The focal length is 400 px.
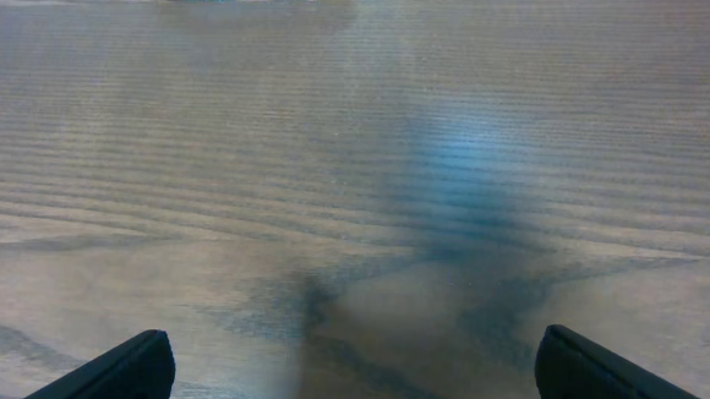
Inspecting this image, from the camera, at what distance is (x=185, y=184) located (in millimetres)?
220

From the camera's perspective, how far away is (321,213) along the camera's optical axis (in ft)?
0.679

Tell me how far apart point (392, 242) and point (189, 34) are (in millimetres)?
206

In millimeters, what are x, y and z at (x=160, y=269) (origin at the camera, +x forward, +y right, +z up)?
(199, -99, -36)

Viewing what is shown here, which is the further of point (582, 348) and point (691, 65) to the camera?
point (691, 65)

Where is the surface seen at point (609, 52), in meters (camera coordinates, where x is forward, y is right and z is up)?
(0.243, 0.154, 0.089)

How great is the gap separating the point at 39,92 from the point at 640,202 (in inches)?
14.40

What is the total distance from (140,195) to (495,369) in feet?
0.662

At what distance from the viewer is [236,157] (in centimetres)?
22.6

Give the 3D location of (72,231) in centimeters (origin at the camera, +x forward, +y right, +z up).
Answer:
(21.2, -15.4, -1.8)

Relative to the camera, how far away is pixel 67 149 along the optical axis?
0.237 metres

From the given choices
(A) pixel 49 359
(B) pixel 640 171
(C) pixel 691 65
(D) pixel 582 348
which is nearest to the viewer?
(D) pixel 582 348

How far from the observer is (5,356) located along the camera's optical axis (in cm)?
18.4

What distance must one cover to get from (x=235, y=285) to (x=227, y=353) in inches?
1.23

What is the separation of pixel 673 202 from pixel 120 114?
1.030 feet

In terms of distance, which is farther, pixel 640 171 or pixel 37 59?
pixel 37 59

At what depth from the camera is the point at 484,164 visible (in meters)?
0.213

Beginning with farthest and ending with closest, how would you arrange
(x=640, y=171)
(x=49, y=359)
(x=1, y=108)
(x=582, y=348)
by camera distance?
(x=1, y=108)
(x=640, y=171)
(x=49, y=359)
(x=582, y=348)

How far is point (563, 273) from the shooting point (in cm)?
18.5

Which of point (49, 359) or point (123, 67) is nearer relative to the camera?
point (49, 359)

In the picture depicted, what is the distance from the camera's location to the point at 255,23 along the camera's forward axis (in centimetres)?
27.5

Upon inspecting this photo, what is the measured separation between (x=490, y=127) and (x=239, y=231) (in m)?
0.148

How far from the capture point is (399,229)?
20.0 centimetres
